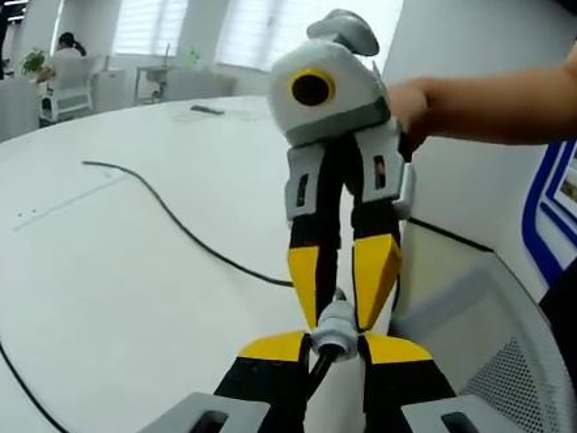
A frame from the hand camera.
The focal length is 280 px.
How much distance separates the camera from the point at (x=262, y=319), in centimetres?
31.2
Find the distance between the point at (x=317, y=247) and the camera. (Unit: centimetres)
15.5
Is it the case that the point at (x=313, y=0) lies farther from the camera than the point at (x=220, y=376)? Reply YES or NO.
YES
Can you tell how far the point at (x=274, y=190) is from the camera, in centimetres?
62.2
